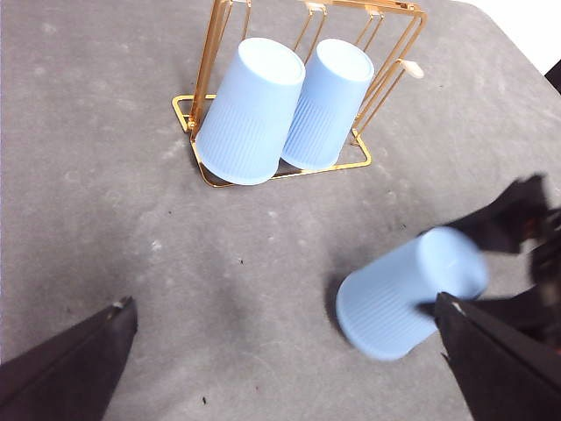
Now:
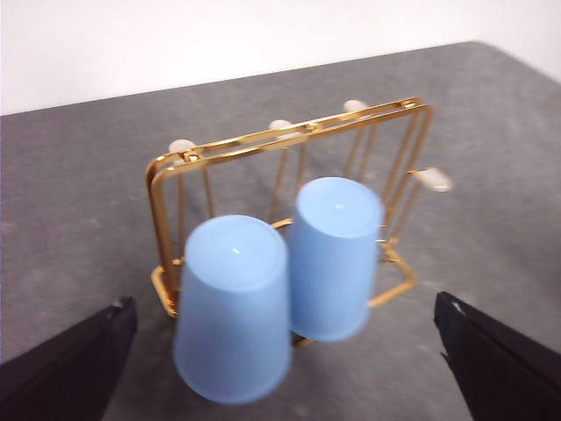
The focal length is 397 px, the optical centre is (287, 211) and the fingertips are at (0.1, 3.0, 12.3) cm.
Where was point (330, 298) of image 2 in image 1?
[318, 131]
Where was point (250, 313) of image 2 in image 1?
[272, 104]
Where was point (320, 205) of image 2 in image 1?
[332, 55]
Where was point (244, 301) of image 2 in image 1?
[272, 92]
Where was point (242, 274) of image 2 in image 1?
[274, 74]
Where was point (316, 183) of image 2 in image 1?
[331, 40]
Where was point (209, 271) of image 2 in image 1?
[252, 65]
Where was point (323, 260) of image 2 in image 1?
[324, 95]
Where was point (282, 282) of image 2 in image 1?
[296, 95]
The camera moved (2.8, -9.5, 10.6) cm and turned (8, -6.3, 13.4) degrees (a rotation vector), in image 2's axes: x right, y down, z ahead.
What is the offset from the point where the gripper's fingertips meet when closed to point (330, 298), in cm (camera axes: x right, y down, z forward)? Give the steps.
In image 1: (318, 131)
Lens distortion: small
Without the rotation = (318, 131) rotated by (-8, 6.3, -13.4) degrees = (348, 176)
Parallax in y = 176 - 298 = -122 px
Pixels from centre = 176 - 211 = -35 px
Depth = (focal length * move down - pixels from centre * move ahead) / parallax = (397 * (-9.5) - (-35) * 10.6) / (-122) = (-3771.5 - (-371)) / (-122) = -3400.5 / (-122) = 27.9 cm
Right of the camera = (x - centre x) * depth / focal length = (330 - 287) * 27.9 / 397 = 3.0 cm
Down from the camera = (y - centre y) * depth / focal length = (298 - 211) * 27.9 / 397 = 6.1 cm
From the fingertips = (right, down, depth) - fingertips = (3.0, 6.1, 27.9) - (0.1, 3.0, 12.3) = (2.9, 3.1, 15.6) cm
Between the fingers? no
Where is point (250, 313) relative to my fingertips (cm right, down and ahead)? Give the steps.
In image 1: (272, 104)
Lens distortion: small
Without the rotation = (272, 104) rotated by (-8, 6.3, -13.4) degrees = (298, 162)
Parallax in y = 162 - 313 = -151 px
Pixels from centre = 162 - 211 = -49 px
Depth = (focal length * move down - pixels from centre * move ahead) / parallax = (397 * (-9.5) - (-49) * 10.6) / (-151) = (-3771.5 - (-519.4)) / (-151) = -3252.1 / (-151) = 21.5 cm
Right of the camera = (x - centre x) * depth / focal length = (250 - 287) * 21.5 / 397 = -2.0 cm
Down from the camera = (y - centre y) * depth / focal length = (313 - 211) * 21.5 / 397 = 5.5 cm
From the fingertips = (right, down, depth) - fingertips = (-2.0, 5.5, 21.5) - (0.1, 3.0, 12.3) = (-2.1, 2.5, 9.2) cm
Between the fingers? no
